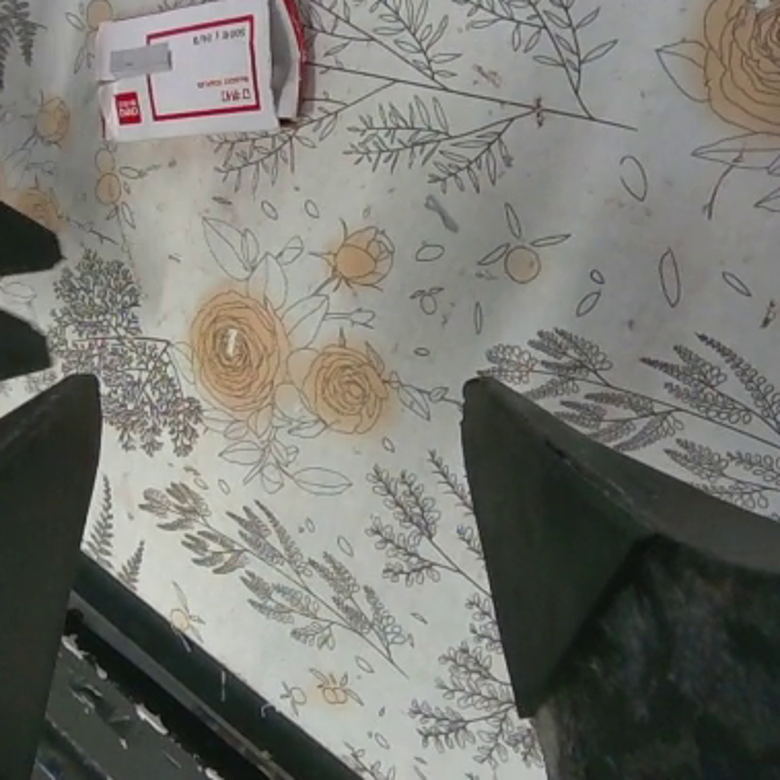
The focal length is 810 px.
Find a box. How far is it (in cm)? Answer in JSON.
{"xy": [215, 68], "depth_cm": 23.8}
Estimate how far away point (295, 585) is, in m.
0.256
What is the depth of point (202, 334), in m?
0.268
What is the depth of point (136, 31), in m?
0.250
